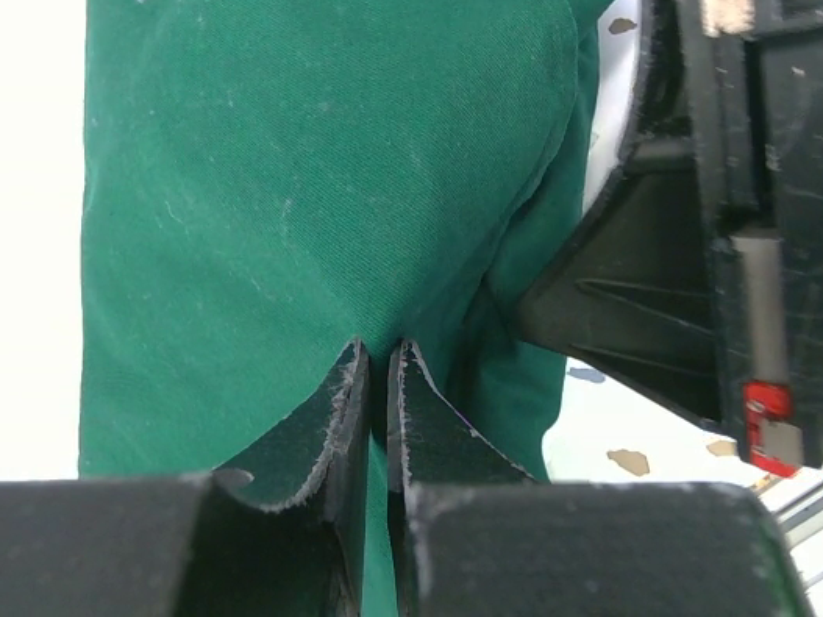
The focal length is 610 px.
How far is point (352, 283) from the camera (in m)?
0.140
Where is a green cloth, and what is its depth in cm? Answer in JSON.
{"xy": [341, 58], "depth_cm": 15.1}
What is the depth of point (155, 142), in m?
0.178
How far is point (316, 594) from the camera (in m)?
0.058
